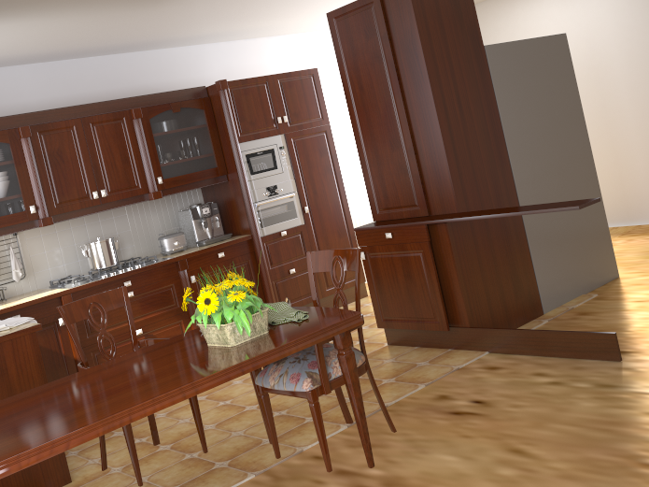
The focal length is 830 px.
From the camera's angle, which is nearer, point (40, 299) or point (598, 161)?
point (40, 299)

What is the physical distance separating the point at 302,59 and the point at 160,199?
2.03 metres

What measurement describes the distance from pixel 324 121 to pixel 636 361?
3.64 m

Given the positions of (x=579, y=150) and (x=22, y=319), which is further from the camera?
(x=579, y=150)

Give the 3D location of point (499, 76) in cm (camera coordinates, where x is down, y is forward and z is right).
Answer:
(-107, 521, 111)

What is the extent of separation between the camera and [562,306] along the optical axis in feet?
17.8

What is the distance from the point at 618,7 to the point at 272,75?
3227 mm

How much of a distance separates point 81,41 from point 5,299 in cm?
186

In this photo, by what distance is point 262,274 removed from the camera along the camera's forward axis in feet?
21.2

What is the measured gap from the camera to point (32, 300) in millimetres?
5356

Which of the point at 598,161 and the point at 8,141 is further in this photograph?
the point at 598,161

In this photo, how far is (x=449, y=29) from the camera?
16.2ft

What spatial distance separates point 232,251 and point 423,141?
6.70 ft

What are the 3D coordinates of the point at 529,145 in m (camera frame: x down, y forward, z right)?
(-0.64, 5.36, 1.34)

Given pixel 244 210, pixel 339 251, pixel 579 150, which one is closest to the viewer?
pixel 339 251

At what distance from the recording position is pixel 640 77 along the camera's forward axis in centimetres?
734

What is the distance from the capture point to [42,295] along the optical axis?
5.47 m

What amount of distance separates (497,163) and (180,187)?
245 cm

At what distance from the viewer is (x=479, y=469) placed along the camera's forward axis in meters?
3.33

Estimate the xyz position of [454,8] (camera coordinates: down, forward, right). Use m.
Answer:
(-1.44, 4.98, 0.80)

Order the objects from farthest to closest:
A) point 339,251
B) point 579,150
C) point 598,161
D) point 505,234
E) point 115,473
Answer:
1. point 598,161
2. point 579,150
3. point 505,234
4. point 115,473
5. point 339,251

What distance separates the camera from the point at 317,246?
22.7ft

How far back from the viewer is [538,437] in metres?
3.50
